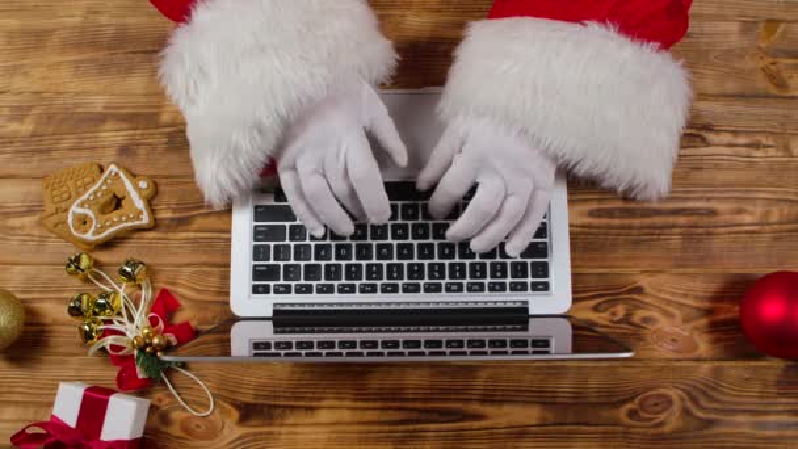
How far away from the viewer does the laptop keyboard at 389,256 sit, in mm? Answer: 822
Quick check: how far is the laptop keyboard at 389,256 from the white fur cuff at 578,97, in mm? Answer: 228
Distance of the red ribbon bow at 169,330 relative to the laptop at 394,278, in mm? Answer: 221
